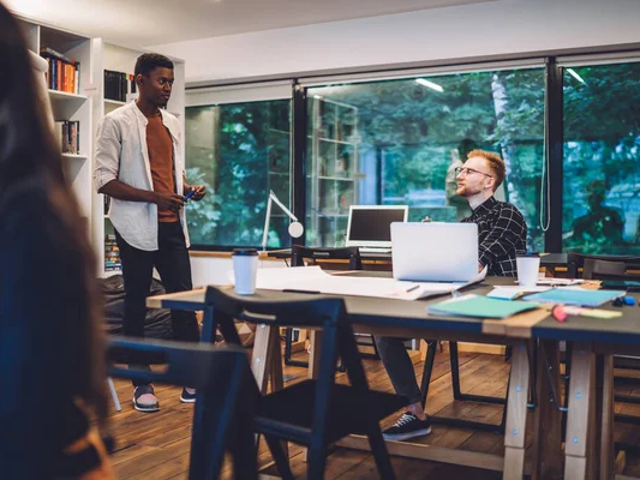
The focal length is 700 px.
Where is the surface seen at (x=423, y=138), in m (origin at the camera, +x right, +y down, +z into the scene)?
(0.87, -0.85, 5.85)

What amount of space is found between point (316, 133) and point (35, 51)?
2.57 meters

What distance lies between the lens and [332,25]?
568cm

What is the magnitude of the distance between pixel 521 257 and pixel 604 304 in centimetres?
43

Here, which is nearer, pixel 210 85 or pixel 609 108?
pixel 609 108

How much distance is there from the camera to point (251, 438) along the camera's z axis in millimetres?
1035

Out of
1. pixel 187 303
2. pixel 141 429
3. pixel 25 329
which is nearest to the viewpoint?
pixel 25 329

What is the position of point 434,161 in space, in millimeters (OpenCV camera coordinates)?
(949, -654, 5797)

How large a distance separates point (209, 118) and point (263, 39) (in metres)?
1.04

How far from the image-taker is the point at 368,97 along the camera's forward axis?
6032 mm

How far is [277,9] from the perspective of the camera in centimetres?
532

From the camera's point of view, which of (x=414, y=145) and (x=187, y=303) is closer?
(x=187, y=303)

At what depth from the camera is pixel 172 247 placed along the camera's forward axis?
3173 millimetres

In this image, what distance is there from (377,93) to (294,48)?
79 cm

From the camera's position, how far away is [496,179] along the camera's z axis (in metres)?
3.01

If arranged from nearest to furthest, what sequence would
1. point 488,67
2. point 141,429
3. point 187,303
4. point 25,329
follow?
point 25,329 → point 187,303 → point 141,429 → point 488,67

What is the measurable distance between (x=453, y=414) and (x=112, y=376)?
241 cm

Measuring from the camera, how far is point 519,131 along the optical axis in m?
5.36

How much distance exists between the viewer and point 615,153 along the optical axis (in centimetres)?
501

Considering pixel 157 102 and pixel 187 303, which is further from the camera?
pixel 157 102

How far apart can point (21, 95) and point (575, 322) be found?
1121 mm

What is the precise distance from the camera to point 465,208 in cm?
568

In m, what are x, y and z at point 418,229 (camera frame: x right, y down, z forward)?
(0.30, -0.03, 2.11)
